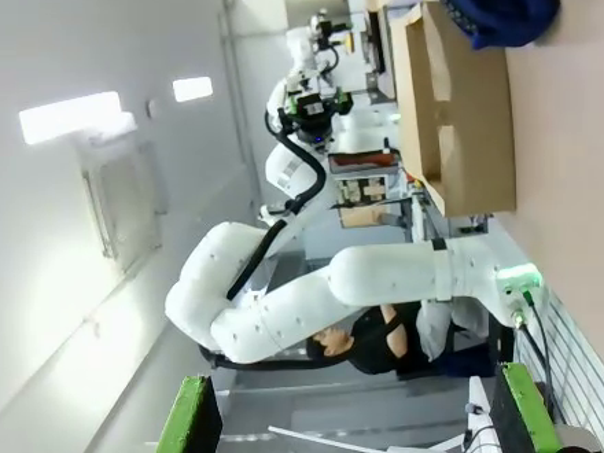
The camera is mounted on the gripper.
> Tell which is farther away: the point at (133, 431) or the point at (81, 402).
The point at (133, 431)
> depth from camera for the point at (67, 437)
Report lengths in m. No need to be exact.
2.2 m
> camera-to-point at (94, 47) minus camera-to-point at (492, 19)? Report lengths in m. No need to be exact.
2.4 m
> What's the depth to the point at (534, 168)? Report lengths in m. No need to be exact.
0.5 m
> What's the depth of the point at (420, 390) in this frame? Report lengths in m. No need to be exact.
4.5 m
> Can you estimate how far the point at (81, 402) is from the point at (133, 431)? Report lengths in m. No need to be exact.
0.6 m
